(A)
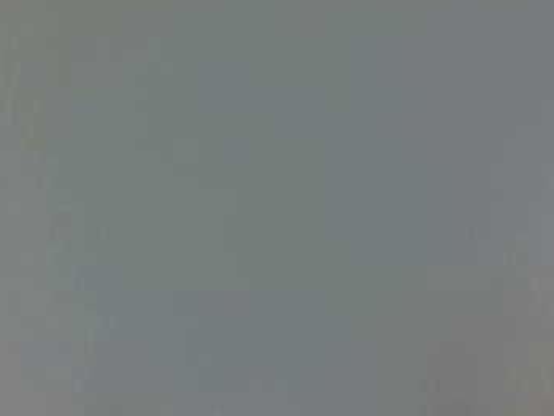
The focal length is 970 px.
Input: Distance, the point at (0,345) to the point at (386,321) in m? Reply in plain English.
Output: The point at (0,345) and the point at (386,321) are 0.190 metres apart.
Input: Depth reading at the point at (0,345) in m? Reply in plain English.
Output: The depth of the point at (0,345) is 0.457 metres.
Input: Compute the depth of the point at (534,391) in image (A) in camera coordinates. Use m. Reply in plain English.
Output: The distance between the camera and the point at (534,391) in image (A) comes out to 0.477 metres.
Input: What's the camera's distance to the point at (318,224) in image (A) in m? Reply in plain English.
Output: Relative to the camera, the point at (318,224) in image (A) sits at a depth of 0.526 metres.
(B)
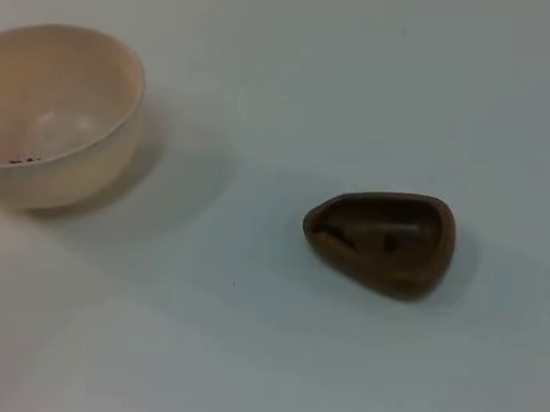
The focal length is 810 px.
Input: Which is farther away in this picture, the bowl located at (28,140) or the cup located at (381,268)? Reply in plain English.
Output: Of the two, the bowl located at (28,140) and the cup located at (381,268), the farther is the bowl.
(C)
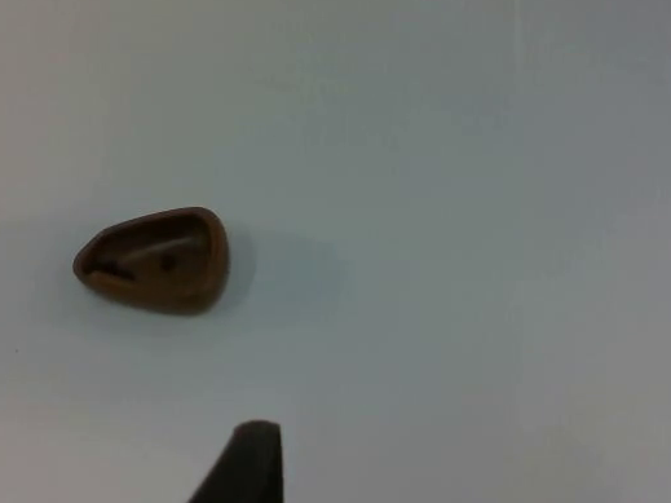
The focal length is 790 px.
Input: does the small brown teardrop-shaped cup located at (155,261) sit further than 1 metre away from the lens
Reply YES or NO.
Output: NO
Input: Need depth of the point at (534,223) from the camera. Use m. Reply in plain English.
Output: In camera coordinates, the point at (534,223) has a depth of 0.519 metres.
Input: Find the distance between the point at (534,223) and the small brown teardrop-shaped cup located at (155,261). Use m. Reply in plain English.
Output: From the point at (534,223) to the small brown teardrop-shaped cup located at (155,261) it is 0.246 metres.
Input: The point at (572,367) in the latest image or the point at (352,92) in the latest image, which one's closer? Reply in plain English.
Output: Comparing the point at (352,92) in the latest image with the point at (572,367) in the latest image, the nearer to the camera is the point at (572,367) in the latest image.
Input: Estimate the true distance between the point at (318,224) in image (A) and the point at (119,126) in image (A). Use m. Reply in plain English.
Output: The direct distance between the point at (318,224) in image (A) and the point at (119,126) in image (A) works out to 0.128 metres.
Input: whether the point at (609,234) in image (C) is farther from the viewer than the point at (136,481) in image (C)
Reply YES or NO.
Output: YES
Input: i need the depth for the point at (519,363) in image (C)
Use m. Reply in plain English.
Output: The camera is separated from the point at (519,363) in image (C) by 0.448 metres.
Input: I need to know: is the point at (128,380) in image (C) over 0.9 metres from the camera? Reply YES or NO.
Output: NO
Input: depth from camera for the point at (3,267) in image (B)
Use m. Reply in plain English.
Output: The distance between the camera and the point at (3,267) in image (B) comes out to 0.525 metres.
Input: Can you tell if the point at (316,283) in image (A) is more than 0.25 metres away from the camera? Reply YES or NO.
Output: YES
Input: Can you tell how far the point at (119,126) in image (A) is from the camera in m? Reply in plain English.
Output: From where the picture was taken, the point at (119,126) in image (A) is about 0.553 metres away.
